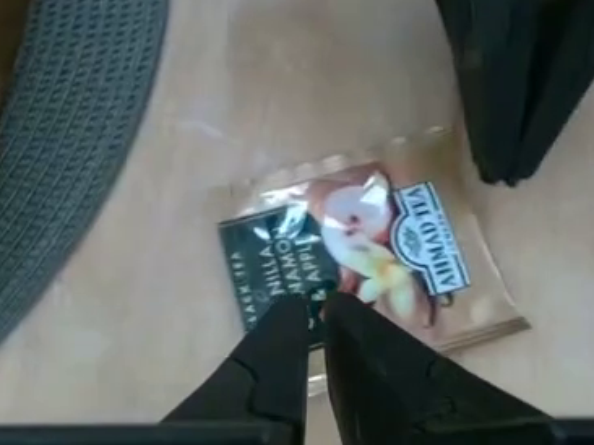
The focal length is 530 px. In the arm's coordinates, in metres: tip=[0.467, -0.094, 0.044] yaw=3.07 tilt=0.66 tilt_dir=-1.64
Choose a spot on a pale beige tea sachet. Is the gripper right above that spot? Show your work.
Pale beige tea sachet: pixel (369, 255)
Spot straight below the gripper: (297, 328)
Offset right in the picture ≈ 0.023 m
Offset up in the picture ≈ 0.021 m
Picture right, in the arm's axes = (cos(yaw), sin(yaw)) = (cos(3.07), sin(3.07)) = (-0.997, 0.072)
Picture up, in the arm's axes = (-sin(yaw), cos(yaw)) = (-0.072, -0.997)
Move = offset right × picture right + offset up × picture up = 0.023 × (-0.997, 0.072) + 0.021 × (-0.072, -0.997) = (-0.024, -0.019) m
Target = tip + move = (0.467, -0.094) + (-0.024, -0.019) = (0.443, -0.113) m
Distance to move = √((-0.024)² + (-0.019)²) = 0.031 m
Lined up (within 0.02 m)? 0.031 ≥ 0.02, so no
